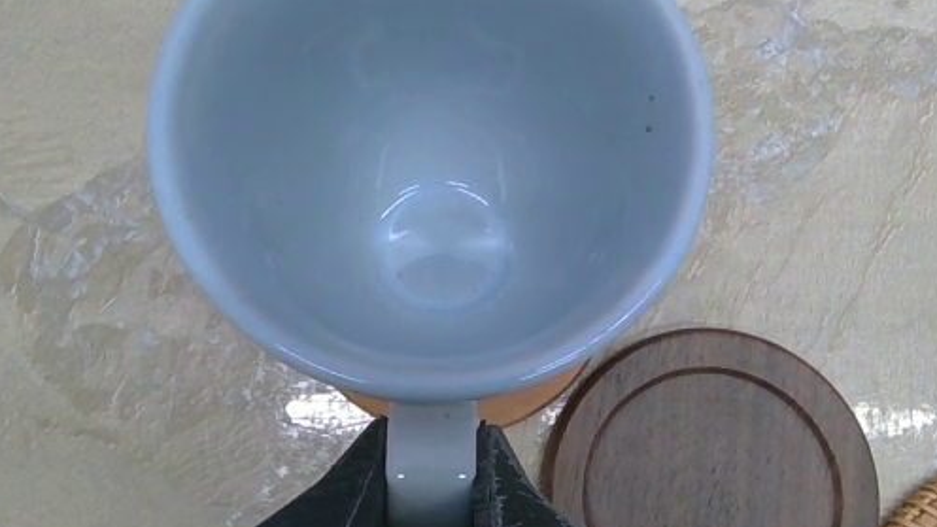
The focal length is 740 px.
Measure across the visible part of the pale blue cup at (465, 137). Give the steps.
Physical size ≈ 8.5 cm
Edge pixels: (148, 137), (713, 137)
Size in the image = 713 - 148 = 565 px
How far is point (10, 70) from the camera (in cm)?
22.3
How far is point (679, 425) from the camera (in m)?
0.200
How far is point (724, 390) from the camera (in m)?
0.201
